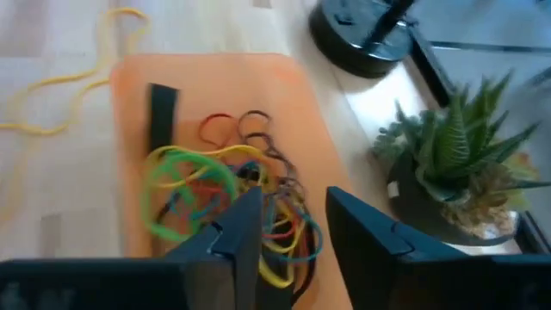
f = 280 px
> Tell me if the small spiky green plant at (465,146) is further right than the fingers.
yes
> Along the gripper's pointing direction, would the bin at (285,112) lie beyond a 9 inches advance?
no
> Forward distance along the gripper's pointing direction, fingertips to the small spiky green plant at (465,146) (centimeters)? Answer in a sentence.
The axial distance from the jaws to the small spiky green plant at (465,146) is 7.4 centimeters.
